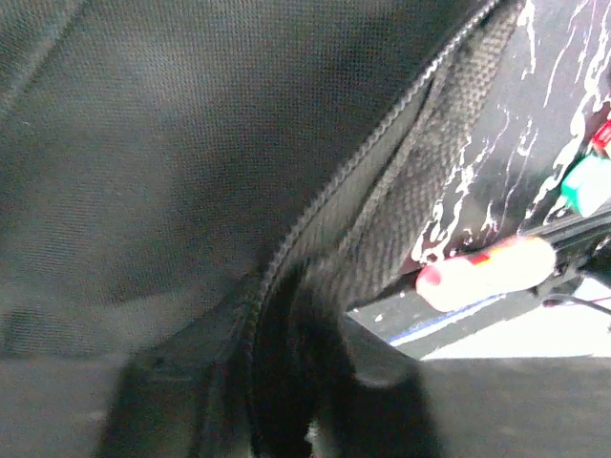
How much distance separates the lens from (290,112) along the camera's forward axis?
21.3cm

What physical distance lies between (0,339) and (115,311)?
0.057 m

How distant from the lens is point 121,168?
0.615 feet

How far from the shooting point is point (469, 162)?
0.309 m

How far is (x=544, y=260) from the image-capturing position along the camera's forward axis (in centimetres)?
38.6

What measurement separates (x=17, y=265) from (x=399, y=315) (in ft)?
1.005

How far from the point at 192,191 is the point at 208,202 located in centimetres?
1.2

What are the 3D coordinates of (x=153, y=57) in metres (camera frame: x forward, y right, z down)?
(0.169, -0.064, -0.071)

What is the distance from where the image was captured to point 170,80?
0.177m

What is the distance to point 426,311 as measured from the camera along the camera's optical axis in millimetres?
406

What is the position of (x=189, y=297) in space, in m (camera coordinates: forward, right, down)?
(0.249, -0.071, 0.042)

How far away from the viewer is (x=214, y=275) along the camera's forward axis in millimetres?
250

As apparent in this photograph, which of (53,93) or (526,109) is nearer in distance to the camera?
(53,93)

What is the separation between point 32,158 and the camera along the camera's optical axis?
0.169 metres

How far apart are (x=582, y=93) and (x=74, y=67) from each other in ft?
1.160

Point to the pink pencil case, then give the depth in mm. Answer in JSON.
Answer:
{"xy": [486, 272], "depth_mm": 362}

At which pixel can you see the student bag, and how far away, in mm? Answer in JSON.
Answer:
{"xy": [128, 172], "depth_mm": 190}

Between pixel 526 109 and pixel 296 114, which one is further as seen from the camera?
pixel 526 109

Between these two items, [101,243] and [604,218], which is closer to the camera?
[101,243]
